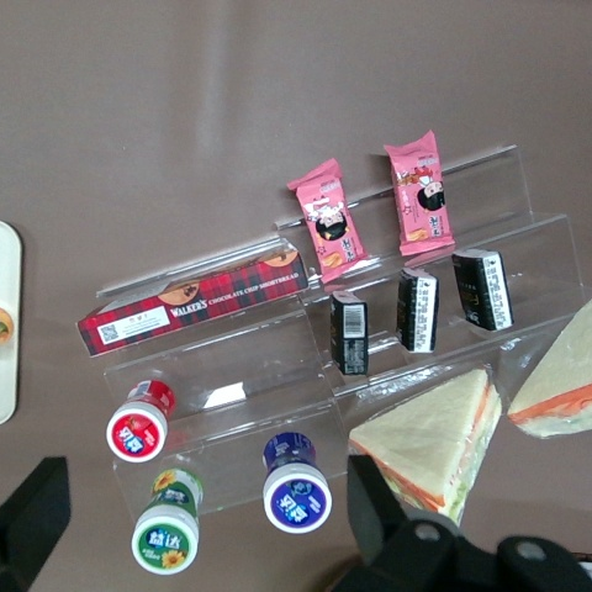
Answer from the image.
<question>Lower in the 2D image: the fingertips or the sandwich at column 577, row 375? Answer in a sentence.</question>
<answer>In the 2D image, the fingertips appear lower than the sandwich at column 577, row 375.</answer>
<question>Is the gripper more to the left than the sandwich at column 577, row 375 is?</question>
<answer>Yes</answer>
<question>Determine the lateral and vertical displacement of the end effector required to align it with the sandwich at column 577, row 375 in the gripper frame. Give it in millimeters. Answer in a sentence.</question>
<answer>Move the gripper 291 millimeters right and 44 millimeters down.</answer>
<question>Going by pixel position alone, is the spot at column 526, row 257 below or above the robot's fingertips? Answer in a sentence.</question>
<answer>In the picture, the spot at column 526, row 257 is above the robot's fingertips.</answer>
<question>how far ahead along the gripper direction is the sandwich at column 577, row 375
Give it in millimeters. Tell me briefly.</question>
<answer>Around 240 millimeters forward.</answer>
